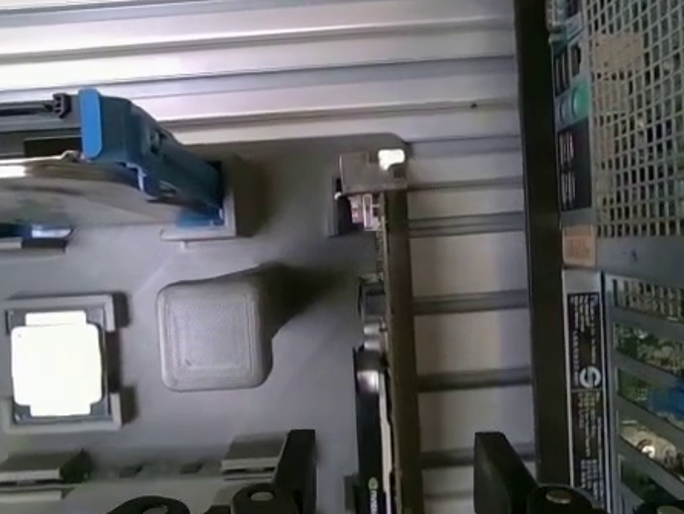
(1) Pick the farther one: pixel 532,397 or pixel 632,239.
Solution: Pixel 532,397.
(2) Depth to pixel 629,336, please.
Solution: 266 millimetres.
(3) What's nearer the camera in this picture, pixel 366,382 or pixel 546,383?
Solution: Pixel 366,382.
